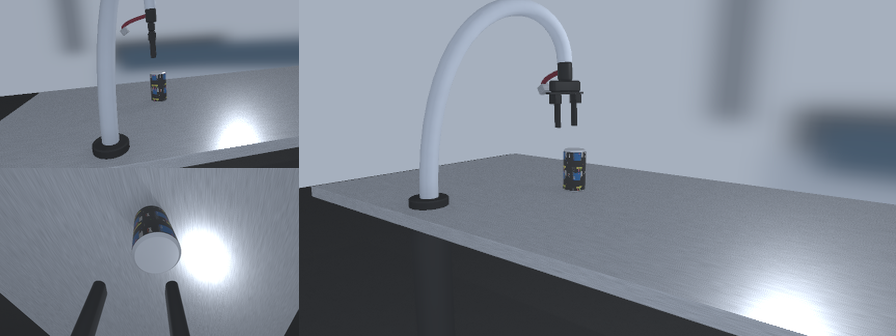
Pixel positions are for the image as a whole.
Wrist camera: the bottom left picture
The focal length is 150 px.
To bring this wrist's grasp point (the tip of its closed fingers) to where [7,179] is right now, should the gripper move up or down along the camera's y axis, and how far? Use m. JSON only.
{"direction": "up", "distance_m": 0.152}

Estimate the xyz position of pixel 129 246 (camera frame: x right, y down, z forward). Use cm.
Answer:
(-4.4, -1.3, 32.2)

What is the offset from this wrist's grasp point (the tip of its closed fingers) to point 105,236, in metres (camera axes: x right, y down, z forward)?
(-0.079, -0.064, 0.176)

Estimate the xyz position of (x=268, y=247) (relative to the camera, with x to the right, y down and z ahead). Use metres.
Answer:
(0.278, -0.009, 0.346)

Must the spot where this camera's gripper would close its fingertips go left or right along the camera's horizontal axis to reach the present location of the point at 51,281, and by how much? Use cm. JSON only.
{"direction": "left", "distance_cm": 22.9}

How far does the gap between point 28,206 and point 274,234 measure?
0.499m

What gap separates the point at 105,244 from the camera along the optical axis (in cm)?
31.6

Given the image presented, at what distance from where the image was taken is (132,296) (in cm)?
41.0

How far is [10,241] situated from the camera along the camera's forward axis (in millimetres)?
300

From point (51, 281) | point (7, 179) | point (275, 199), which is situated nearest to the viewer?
point (7, 179)

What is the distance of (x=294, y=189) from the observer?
0.903 feet

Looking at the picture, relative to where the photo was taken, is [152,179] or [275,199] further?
[275,199]

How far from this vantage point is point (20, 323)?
186.6 cm

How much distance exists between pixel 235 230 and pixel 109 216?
10.40 inches

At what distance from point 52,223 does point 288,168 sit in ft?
1.435

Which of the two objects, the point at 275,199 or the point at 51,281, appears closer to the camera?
the point at 275,199

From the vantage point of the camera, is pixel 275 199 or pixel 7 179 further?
pixel 275 199

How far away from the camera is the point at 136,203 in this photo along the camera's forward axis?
0.273 m

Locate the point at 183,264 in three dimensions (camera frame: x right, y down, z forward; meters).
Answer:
(0.081, 0.030, 0.358)

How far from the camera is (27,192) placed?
253 millimetres

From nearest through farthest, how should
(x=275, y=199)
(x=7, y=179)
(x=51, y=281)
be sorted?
(x=7, y=179) < (x=275, y=199) < (x=51, y=281)

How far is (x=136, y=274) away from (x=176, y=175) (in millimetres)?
232

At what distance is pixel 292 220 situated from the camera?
1.017ft

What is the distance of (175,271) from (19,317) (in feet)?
7.536

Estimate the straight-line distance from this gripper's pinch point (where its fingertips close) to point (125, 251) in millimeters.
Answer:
206

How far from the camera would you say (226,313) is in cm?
47.9

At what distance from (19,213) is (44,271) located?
13.8 cm
